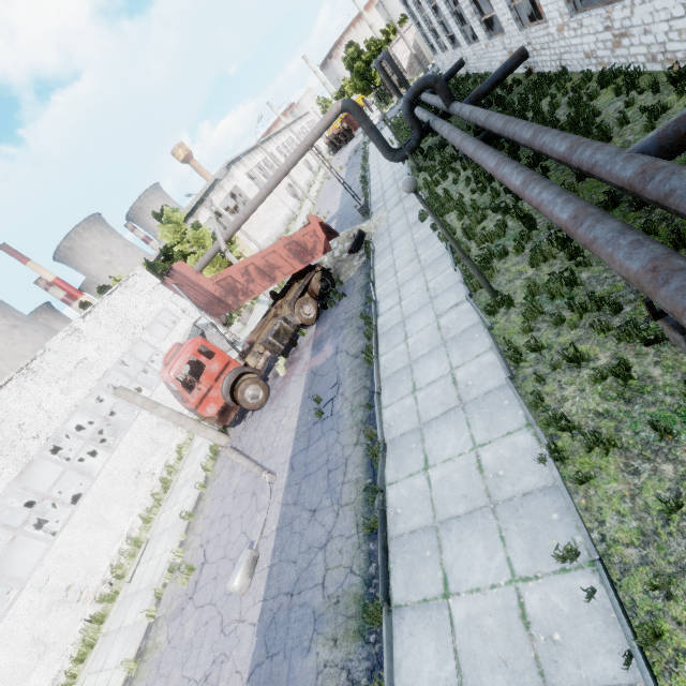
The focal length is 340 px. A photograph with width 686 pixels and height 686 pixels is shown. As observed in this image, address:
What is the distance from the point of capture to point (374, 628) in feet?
17.3

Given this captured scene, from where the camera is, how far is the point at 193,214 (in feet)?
143

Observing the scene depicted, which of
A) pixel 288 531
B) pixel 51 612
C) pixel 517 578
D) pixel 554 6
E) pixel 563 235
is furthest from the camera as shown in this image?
pixel 51 612

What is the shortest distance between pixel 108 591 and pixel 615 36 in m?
25.1

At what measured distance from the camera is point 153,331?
105ft

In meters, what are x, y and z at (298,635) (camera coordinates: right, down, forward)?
(-0.80, 5.27, 6.19)

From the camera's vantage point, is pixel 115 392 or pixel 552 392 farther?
pixel 115 392

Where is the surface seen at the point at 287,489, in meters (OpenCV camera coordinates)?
(-1.48, 3.92, 9.20)

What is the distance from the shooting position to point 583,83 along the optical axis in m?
11.1

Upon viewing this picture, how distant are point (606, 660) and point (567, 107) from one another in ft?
46.0

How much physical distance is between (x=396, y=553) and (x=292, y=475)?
14.1ft

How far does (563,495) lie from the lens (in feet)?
15.1

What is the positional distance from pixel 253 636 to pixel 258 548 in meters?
1.82

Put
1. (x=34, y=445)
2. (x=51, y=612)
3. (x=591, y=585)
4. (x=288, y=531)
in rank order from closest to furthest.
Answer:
(x=591, y=585), (x=288, y=531), (x=51, y=612), (x=34, y=445)

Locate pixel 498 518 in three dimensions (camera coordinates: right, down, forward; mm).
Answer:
(2275, 2557, 5004)

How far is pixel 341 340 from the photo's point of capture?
12.6 meters

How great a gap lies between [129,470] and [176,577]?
844 centimetres

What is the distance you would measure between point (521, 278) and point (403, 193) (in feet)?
40.1

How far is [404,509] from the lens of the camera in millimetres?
6227

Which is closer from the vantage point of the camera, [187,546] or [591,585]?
[591,585]

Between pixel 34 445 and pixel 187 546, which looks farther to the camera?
pixel 34 445

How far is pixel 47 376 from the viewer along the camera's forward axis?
1578 cm

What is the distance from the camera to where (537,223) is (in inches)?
339
